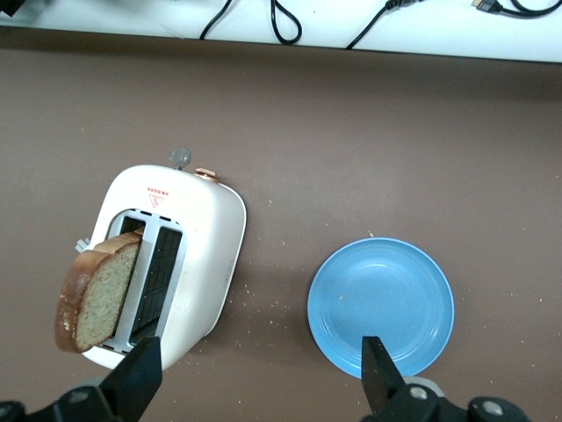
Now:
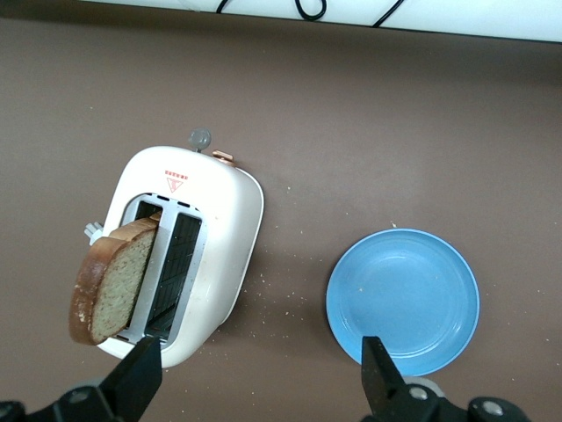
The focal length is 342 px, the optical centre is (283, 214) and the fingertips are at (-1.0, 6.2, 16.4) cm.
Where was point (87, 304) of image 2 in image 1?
[71, 313]
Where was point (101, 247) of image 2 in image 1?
[85, 259]
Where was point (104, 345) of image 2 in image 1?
[90, 353]
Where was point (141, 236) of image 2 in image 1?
[125, 248]
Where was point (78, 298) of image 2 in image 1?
[63, 307]
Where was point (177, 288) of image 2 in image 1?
[163, 299]
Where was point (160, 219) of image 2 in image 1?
[143, 233]
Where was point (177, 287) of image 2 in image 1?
[163, 298]
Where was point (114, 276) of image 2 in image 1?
[98, 287]
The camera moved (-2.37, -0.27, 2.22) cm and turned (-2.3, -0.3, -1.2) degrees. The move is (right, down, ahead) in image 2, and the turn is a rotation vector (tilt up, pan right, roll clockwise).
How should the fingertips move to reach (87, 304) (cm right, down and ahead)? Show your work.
Match in image 1: (71, 313)
Lens distortion: small, but there's too little parallax to triangulate reliably
Estimated depth ~ 26.4 cm
Right of the camera ~ -15.4 cm
Down from the camera ~ 7.0 cm
From the fingertips = (right, down, depth) - fingertips = (-15.4, 7.0, 26.4) - (-1.0, 6.2, 16.4) = (-14.4, 0.8, 10.0) cm
Between the fingers? no
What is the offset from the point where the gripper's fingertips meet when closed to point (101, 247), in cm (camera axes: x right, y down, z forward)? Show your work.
Match in image 1: (85, 259)
Lens distortion: small
Without the rotation = (85, 259) rotated by (2.3, 0.3, 1.2) degrees = (87, 241)
Disparity in x = 87 - 101 = -14 px
Pixels from centre = 87 - 283 = -196 px
Depth = (focal length * move right - pixels from centre * move ahead) / disparity = (342 * (-2.37) - (-196) * 2.22) / (-14) = (-810.54 - (-435.12)) / (-14) = -375.42 / (-14) = 26.8 cm
Right of the camera ~ -14.4 cm
Down from the camera ~ 2.6 cm
From the fingertips = (right, down, depth) - fingertips = (-14.4, 2.6, 26.8) - (-1.0, 6.2, 16.4) = (-13.4, -3.6, 10.4) cm
Between the fingers? no
